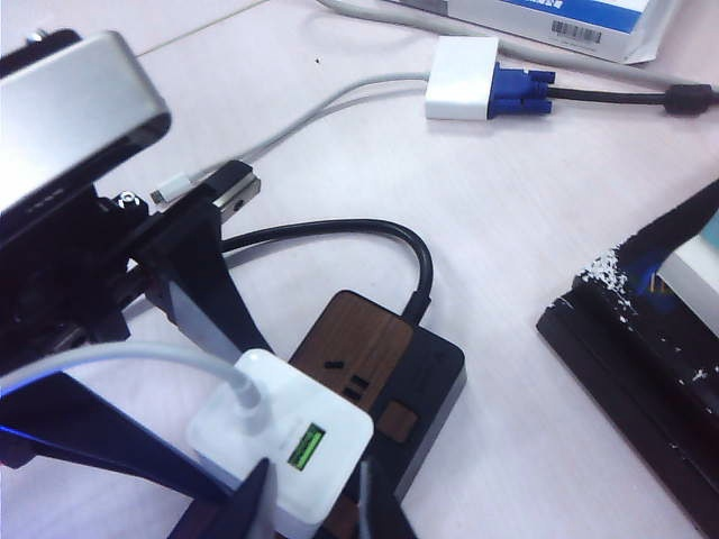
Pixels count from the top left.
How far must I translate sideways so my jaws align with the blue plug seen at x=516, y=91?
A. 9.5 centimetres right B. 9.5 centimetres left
A
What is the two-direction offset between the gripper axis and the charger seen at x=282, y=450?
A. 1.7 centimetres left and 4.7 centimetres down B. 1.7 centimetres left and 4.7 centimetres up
A
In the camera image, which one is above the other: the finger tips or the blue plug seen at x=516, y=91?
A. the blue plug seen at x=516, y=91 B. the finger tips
A
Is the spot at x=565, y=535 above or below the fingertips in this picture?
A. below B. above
A
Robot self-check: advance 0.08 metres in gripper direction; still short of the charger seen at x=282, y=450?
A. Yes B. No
B
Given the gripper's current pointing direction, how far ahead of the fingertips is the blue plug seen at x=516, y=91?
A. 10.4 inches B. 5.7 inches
A
